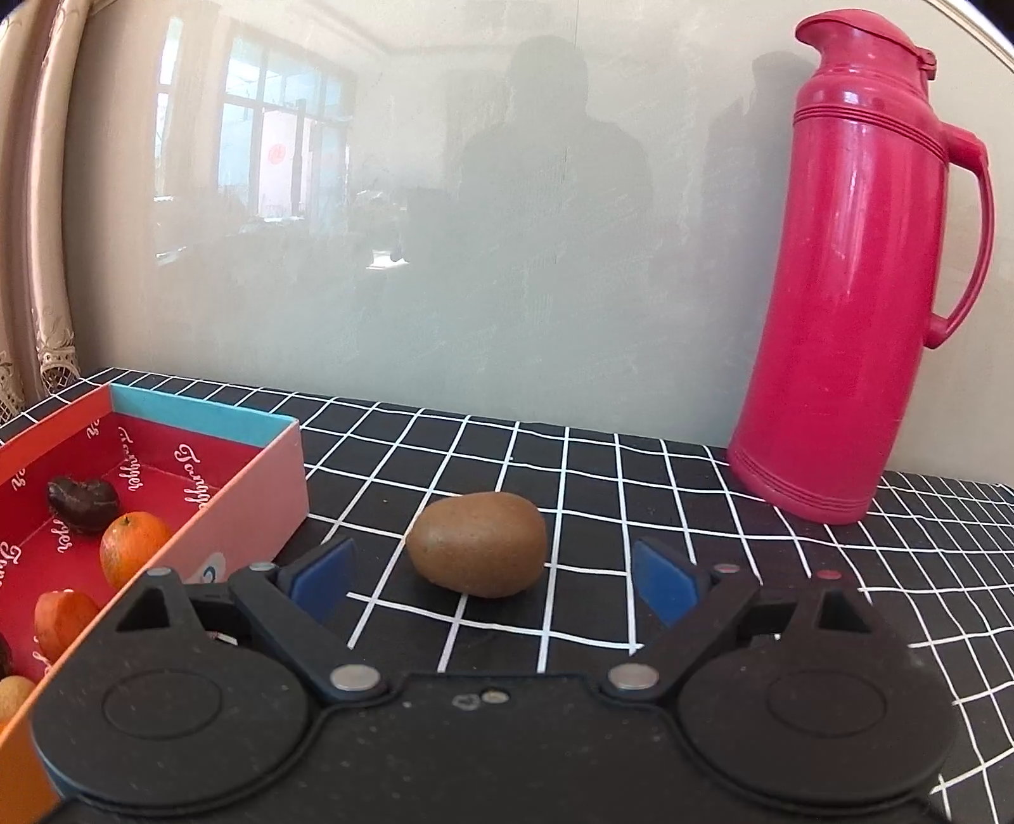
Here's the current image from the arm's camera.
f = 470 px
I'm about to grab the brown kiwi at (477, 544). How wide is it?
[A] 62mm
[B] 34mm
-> A
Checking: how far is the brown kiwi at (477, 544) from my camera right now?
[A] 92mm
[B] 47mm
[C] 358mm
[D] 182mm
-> D
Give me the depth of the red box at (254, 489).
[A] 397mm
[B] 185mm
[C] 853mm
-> B
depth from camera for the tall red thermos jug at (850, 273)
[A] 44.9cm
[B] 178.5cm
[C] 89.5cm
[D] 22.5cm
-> D
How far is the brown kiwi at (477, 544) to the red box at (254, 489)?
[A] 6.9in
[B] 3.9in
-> B
